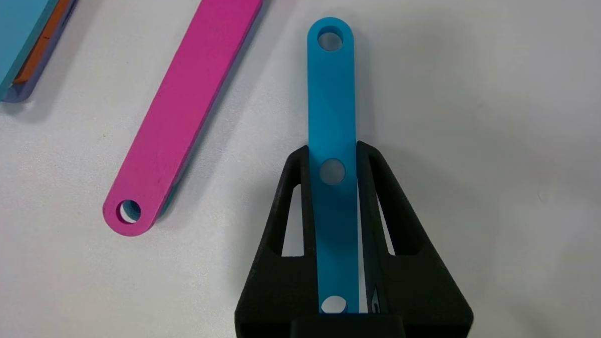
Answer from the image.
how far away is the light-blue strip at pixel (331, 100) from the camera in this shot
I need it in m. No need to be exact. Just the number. 0.12
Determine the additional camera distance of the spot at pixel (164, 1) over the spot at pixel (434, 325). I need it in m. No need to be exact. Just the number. 0.07
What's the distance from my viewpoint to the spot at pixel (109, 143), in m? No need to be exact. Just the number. 0.14
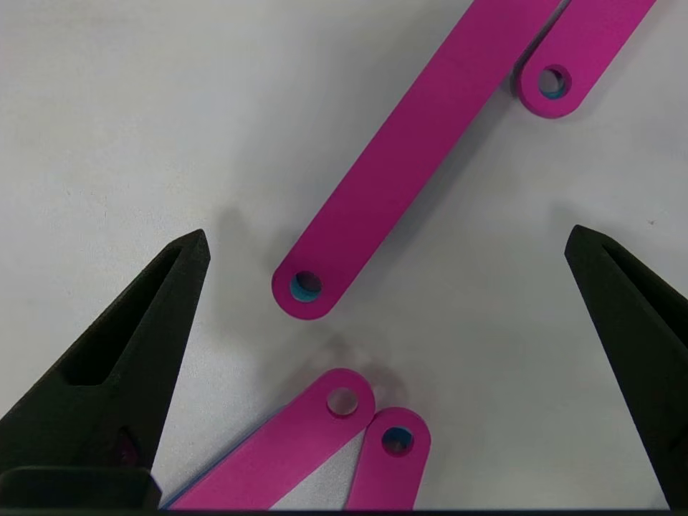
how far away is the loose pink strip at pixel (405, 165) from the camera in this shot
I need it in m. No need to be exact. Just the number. 0.13
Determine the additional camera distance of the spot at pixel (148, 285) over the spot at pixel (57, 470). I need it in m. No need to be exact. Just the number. 0.04
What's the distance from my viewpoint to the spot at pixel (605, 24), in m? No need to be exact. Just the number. 0.13
